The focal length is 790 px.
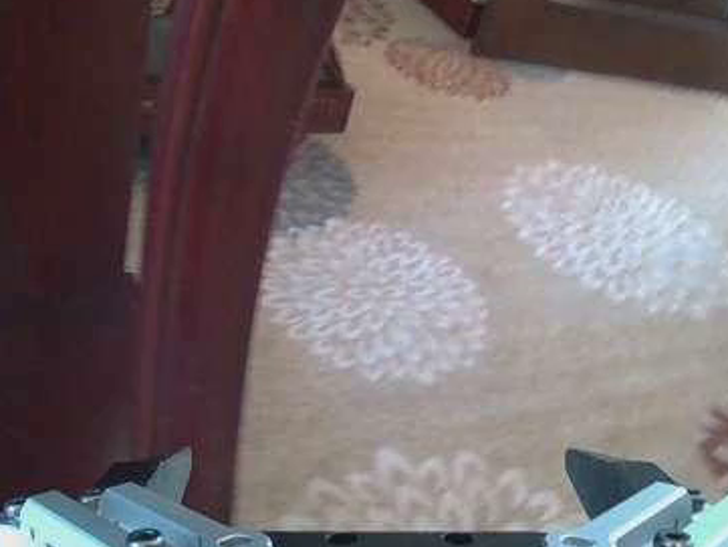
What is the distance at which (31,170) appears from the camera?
2.420 ft

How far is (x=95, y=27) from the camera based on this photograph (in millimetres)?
676

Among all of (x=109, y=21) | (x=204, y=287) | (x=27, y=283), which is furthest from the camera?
(x=27, y=283)

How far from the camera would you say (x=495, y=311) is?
1145mm

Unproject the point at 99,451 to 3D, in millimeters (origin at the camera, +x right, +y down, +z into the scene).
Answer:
(-239, 161, 704)

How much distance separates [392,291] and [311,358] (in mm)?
195

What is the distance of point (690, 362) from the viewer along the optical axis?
117.3 cm

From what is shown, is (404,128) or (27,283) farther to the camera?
(404,128)

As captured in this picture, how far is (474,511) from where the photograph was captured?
86.0 centimetres

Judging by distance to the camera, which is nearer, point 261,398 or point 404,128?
point 261,398

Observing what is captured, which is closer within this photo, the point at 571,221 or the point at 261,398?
the point at 261,398

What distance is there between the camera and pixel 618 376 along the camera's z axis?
1.103 metres

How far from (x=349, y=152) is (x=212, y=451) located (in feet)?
3.074

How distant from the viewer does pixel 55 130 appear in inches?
28.44

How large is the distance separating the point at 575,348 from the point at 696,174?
775mm

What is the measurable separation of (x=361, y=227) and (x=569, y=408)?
16.37 inches

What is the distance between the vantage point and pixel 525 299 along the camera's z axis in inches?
46.73

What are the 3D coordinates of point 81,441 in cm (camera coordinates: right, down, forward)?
(-25.7, 15.2, 70.8)

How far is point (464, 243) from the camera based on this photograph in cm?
126.3

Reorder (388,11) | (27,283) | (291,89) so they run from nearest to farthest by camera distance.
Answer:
(291,89) < (27,283) < (388,11)

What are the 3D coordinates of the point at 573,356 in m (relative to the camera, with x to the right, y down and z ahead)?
(0.293, 0.116, 1.113)

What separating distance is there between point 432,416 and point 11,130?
22.06 inches

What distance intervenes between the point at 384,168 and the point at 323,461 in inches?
25.75
